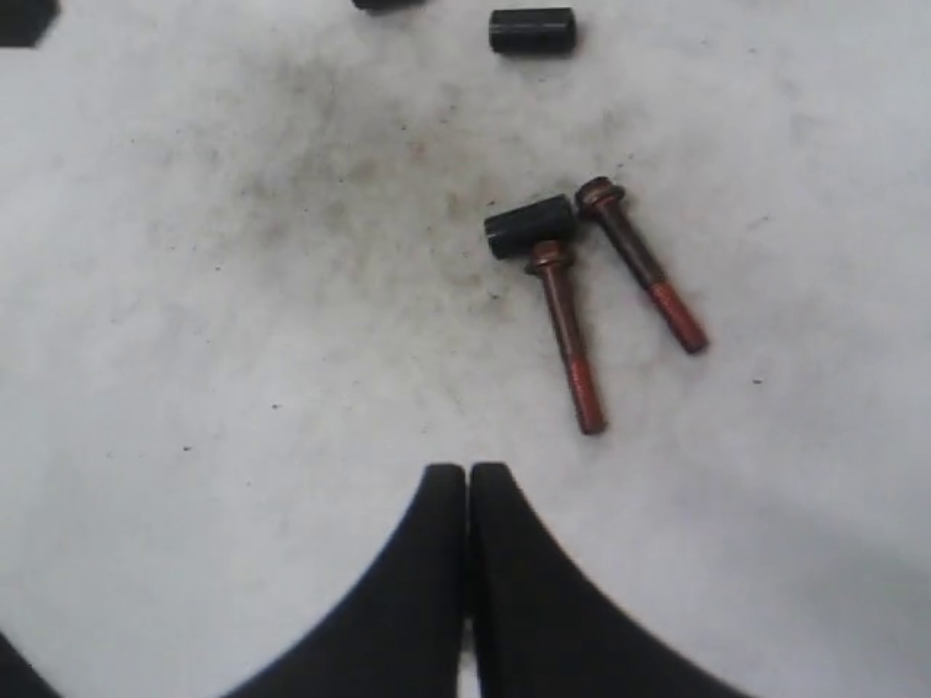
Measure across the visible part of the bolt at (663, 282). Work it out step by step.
True size: about 7.3 cm
Opposite edges: (588, 183), (707, 339)
Size in pixels = sqrt((707 - 588)^2 + (339 - 183)^2) = 196 px
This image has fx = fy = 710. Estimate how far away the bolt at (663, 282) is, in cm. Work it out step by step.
Distance = focal length * true size / size in pixels = 710 * 7.3 / 196 = 26.4 cm
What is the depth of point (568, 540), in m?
0.264
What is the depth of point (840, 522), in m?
0.237
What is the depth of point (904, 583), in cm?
22.7
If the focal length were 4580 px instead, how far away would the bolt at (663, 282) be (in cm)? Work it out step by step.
Distance = focal length * true size / size in pixels = 4580 * 7.3 / 196 = 170.6 cm
